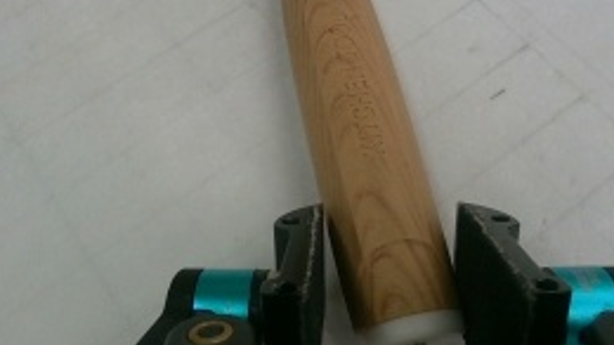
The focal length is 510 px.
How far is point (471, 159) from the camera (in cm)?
12.0
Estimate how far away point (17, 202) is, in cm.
12.3
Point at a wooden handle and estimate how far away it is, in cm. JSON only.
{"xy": [388, 239], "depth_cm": 9.6}
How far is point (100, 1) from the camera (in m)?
0.143
